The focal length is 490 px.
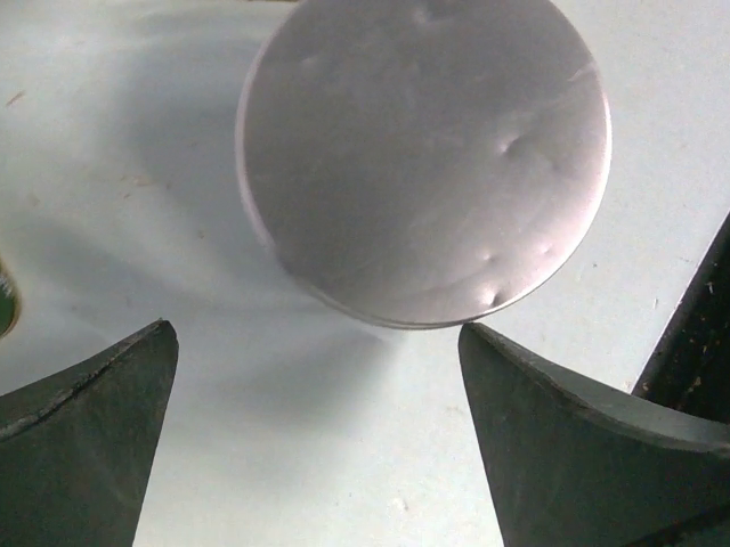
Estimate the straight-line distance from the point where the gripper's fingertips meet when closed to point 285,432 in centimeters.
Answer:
4.6

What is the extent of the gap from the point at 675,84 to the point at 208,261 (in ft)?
0.571

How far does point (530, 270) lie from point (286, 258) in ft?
0.173

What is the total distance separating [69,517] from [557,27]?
138 millimetres

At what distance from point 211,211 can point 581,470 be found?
13.6 centimetres

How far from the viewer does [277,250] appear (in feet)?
0.347

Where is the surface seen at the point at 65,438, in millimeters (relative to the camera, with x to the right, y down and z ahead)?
(-52, 29, 81)

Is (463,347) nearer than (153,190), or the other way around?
(463,347)

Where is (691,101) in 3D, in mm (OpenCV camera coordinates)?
(112, -59, 179)

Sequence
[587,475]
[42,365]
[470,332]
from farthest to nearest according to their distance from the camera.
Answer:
1. [42,365]
2. [470,332]
3. [587,475]

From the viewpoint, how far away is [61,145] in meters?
0.167

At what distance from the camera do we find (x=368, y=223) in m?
0.106

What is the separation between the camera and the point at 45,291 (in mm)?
167

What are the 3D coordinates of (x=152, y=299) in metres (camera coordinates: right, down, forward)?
(-0.076, 0.009, 0.169)

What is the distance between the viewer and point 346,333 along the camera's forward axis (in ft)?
0.564

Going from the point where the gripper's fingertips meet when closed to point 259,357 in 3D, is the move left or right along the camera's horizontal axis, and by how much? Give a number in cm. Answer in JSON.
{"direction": "left", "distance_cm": 2.2}

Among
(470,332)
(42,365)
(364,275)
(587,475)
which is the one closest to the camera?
(587,475)

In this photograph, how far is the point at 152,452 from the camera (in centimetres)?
12.4

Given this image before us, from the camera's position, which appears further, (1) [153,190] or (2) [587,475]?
(1) [153,190]

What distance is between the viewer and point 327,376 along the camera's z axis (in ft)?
0.563

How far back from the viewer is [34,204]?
0.167 meters

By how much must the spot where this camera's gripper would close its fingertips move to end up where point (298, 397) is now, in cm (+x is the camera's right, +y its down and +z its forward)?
(-0.8, 2.5, 2.2)

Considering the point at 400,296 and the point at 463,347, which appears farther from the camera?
the point at 463,347

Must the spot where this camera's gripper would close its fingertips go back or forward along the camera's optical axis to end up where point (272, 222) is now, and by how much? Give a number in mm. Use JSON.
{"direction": "back", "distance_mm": 43}

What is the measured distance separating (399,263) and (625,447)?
5.3cm

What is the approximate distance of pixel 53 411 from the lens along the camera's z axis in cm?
7.8

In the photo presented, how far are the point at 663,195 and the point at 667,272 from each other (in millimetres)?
27
